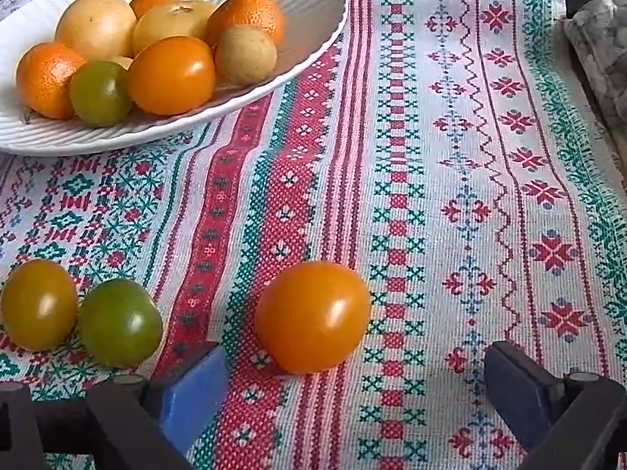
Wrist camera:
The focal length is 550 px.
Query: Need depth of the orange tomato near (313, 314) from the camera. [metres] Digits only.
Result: 0.149
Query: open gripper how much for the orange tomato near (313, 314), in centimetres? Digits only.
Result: 3.4
